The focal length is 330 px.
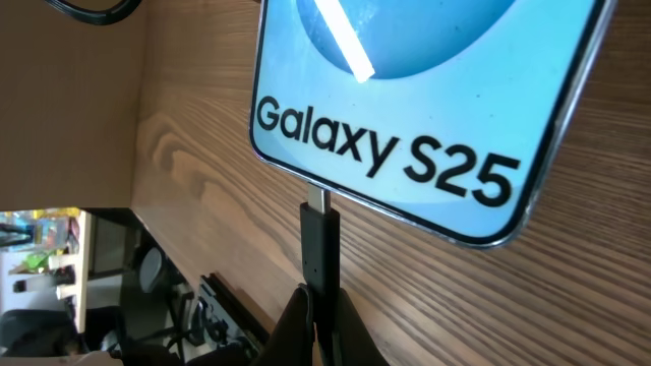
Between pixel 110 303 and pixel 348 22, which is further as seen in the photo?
pixel 110 303

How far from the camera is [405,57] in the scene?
0.06m

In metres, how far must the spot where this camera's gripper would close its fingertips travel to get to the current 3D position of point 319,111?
0.06

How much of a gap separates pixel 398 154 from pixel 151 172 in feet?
2.21

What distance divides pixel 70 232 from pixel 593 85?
2161 mm

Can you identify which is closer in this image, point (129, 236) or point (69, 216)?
point (69, 216)

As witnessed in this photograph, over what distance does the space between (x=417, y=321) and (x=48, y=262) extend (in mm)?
2199

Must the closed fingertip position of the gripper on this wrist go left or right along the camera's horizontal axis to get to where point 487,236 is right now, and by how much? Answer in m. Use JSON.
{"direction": "right", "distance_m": 0.028}

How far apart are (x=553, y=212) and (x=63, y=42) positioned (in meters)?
0.76

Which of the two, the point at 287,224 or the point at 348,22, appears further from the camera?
the point at 287,224

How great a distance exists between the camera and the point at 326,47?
72 millimetres

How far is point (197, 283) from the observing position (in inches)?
19.76

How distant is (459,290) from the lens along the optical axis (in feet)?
0.72

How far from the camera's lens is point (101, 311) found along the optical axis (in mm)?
2029

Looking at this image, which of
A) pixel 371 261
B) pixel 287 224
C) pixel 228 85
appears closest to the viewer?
pixel 371 261

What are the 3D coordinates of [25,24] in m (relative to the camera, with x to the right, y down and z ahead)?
(-0.497, -0.264, 0.549)

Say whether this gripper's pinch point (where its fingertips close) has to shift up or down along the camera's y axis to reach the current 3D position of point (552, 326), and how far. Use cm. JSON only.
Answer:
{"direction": "down", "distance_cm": 4.7}

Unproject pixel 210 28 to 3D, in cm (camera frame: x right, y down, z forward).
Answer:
(-15.8, -21.5, 46.0)

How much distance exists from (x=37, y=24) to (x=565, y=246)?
0.79m

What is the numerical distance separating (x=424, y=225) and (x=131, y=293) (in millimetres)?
2529

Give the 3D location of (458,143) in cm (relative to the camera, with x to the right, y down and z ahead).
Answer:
(2.4, -0.7, 5.7)

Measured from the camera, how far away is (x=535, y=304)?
189 mm

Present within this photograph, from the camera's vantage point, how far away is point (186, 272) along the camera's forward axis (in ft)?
1.75

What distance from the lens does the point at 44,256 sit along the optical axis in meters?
1.75

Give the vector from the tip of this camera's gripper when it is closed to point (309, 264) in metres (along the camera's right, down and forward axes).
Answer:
(-0.003, -0.013, -0.008)

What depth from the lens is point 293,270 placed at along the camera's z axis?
34.2 centimetres

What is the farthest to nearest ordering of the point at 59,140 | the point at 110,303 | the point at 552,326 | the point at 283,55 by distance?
the point at 110,303, the point at 59,140, the point at 552,326, the point at 283,55
